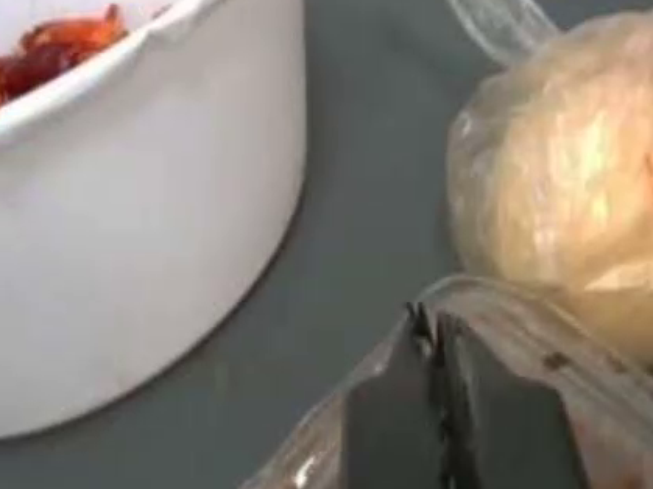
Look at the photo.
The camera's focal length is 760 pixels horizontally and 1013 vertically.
70 centimeters — is the point at <399, 181> closer than that to the camera? Return a boolean. Answer: True
Which is the more distant of the point at <346, 221> and the point at <69, 290>? Answer: The point at <346, 221>
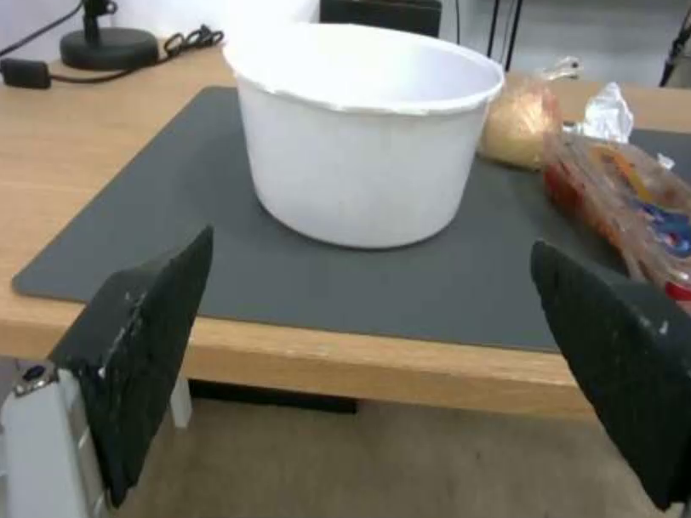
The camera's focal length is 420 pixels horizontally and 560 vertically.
100 centimeters — is the crumpled tissue at <609, 114> closer than that to the camera? Return a boolean. Answer: True
Which is the more distant of the bowl at <364, 133> and the point at <248, 130>? Answer: The point at <248, 130>
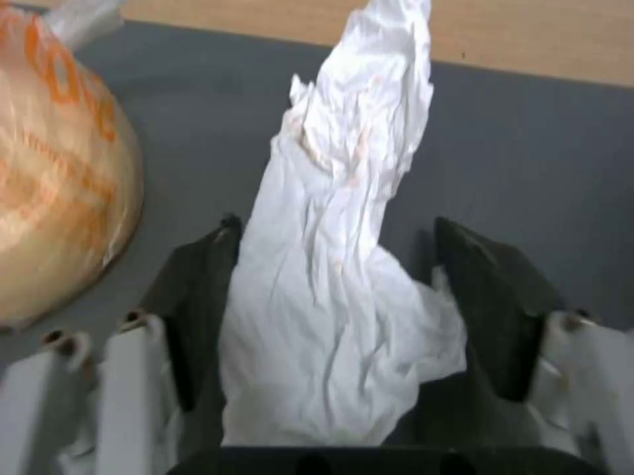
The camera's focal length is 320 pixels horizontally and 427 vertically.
5 centimeters — is the crumpled tissue at <344, 264> closer than that to the camera? Return a boolean. Answer: False
